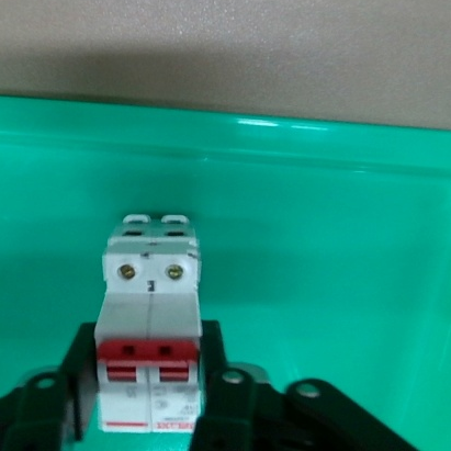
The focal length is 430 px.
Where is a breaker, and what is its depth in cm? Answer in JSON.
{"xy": [148, 325], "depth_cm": 14.7}
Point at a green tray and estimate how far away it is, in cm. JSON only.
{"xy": [363, 248], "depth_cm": 20.3}
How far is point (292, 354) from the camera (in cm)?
22.2
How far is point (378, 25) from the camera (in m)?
0.173
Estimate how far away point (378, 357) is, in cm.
22.2
